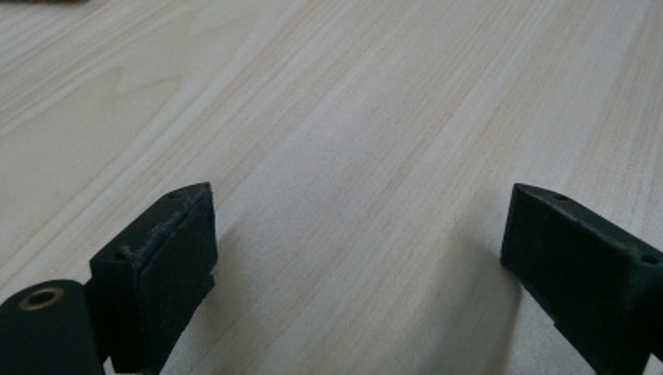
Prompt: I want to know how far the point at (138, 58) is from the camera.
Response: The depth is 13.7 cm.

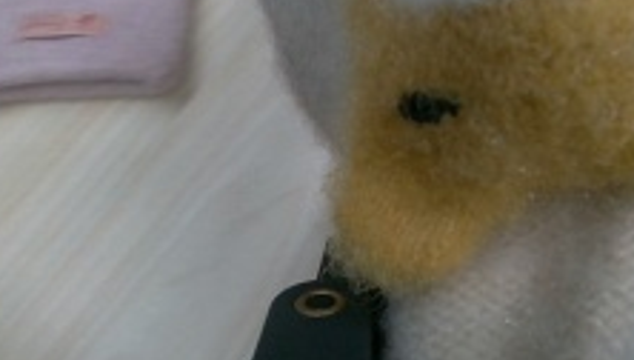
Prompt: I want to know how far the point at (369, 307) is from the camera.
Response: The depth is 7.9 cm.

